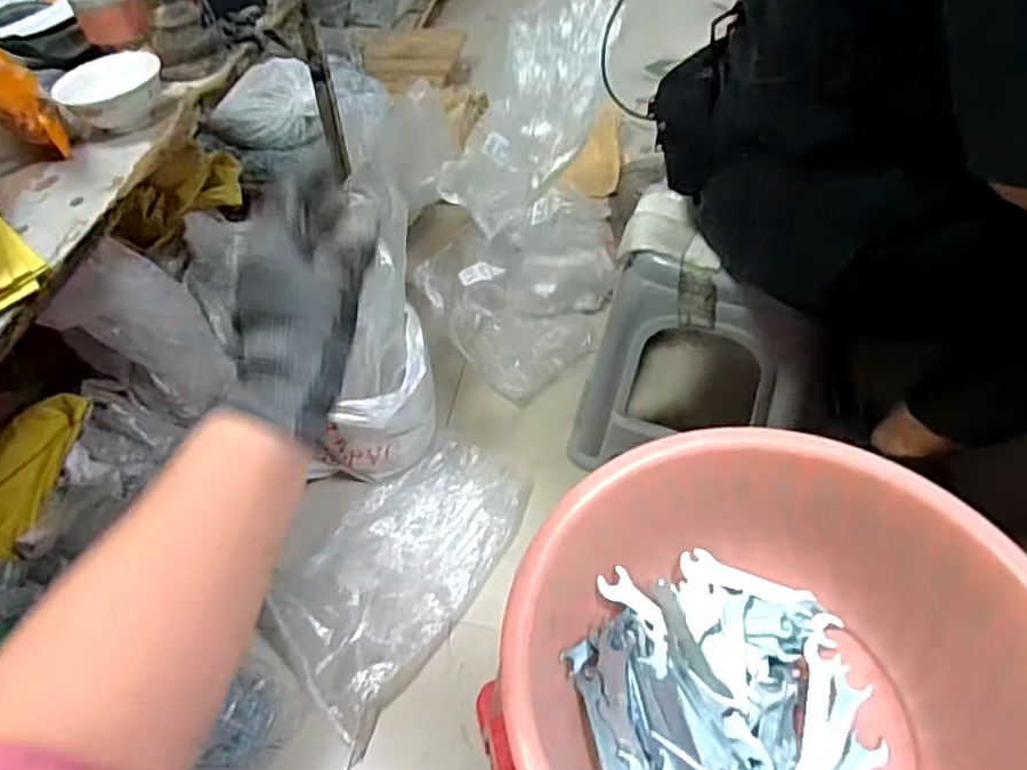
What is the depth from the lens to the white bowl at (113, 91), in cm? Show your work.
Edges: (49, 91), (161, 91)
Actual span across the view ≈ 14.2 cm
Span in the image = 161 − 49 = 112 px
Focal length ≈ 700 px
Depth = focal length × actual span / span in the image = 700 × 14.2 / 112 = 88.8 cm
